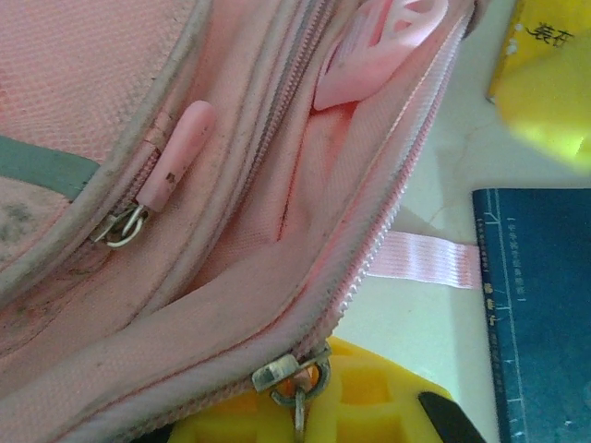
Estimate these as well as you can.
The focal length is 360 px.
the spot at (x=46, y=155) depth = 9.1 centimetres
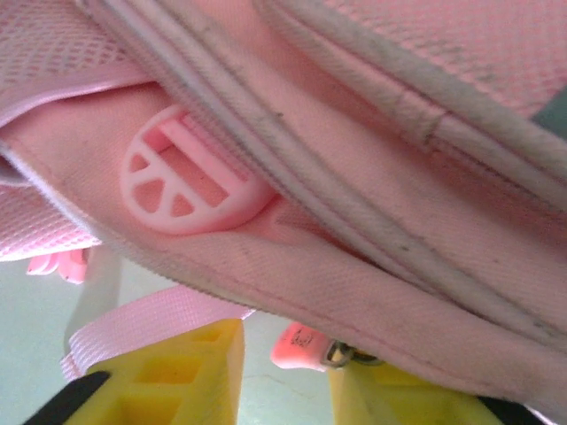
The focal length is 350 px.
the spot at (x=474, y=295) depth = 5.9 centimetres
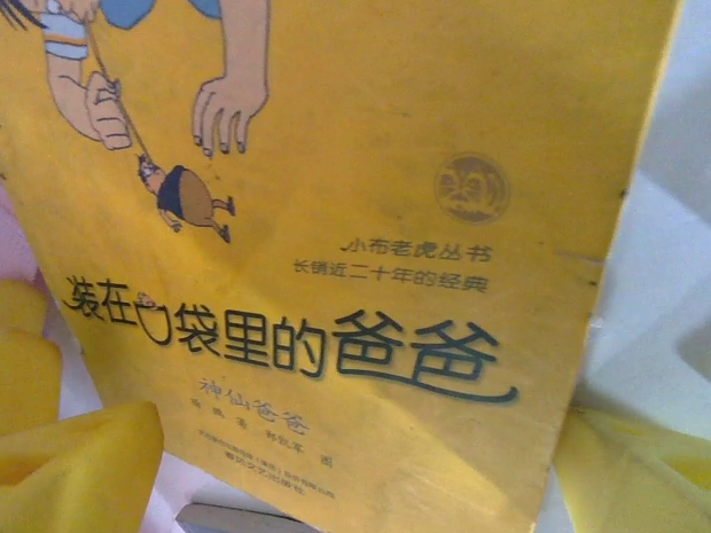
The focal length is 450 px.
the spot at (x=525, y=310) depth = 6.9 centimetres
